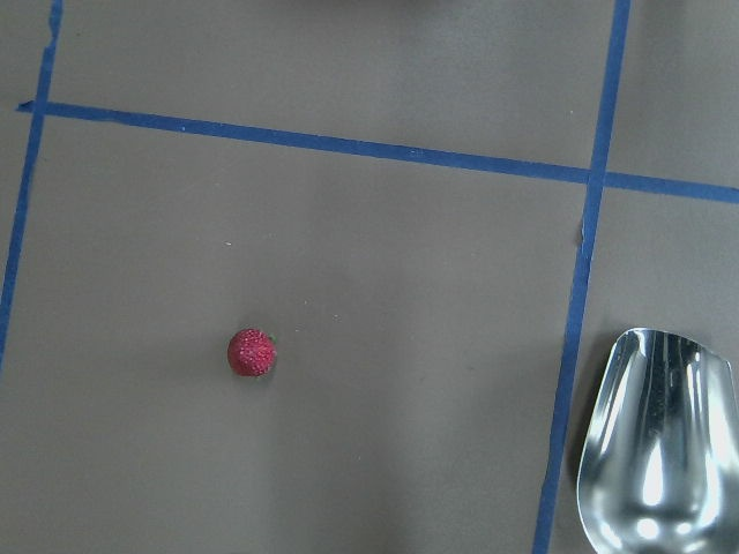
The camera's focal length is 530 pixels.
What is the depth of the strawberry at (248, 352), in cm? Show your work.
Real size ≈ 3.0 cm
Edge pixels: (228, 352), (275, 352)
Size in pixels = 275 - 228 = 47 px
Depth = focal length * real size / size in pixels = 530 * 3.0 / 47 = 33.8 cm
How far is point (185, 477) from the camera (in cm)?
37.3
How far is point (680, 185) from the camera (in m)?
0.35
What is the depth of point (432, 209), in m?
0.36
